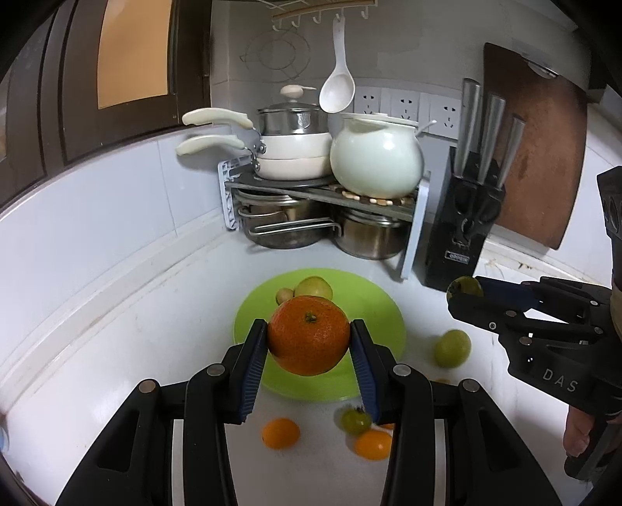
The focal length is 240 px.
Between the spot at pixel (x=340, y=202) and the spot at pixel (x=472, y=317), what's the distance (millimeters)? roughly 274 millimetres
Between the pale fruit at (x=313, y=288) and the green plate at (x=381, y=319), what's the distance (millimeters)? roughly 101 millimetres
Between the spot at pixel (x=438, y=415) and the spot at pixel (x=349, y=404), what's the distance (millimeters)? roughly 189 millimetres
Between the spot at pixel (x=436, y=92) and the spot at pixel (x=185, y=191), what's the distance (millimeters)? roughly 548 millimetres
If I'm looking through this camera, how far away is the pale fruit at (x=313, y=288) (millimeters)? roughly 306 millimetres
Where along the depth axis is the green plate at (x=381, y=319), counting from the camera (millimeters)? roughly 303 millimetres
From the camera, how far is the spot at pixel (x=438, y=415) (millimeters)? roughly 58 millimetres
